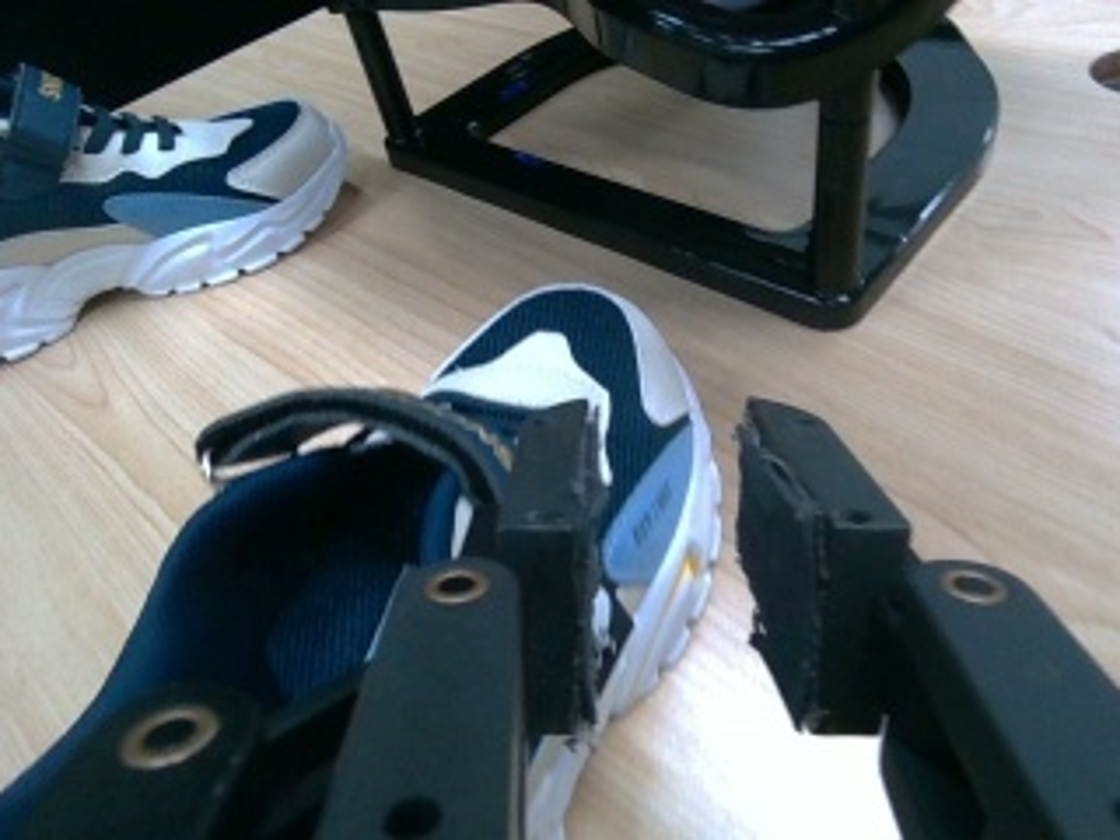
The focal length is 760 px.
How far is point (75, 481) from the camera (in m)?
0.282
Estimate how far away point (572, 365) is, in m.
0.207
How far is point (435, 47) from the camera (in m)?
0.500
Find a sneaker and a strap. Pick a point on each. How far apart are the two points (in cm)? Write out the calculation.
Sneaker: at (50, 201), depth ≈ 31.0 cm
Strap: at (36, 145), depth ≈ 29.4 cm
Offset in the image plane ≈ 1.8 cm
Depth offset = 31.0 - 29.4 = 1.6 cm
Distance = √(offset in the image plane² + depth offset²) = √(1.8² + 1.6²) = 2.4 cm
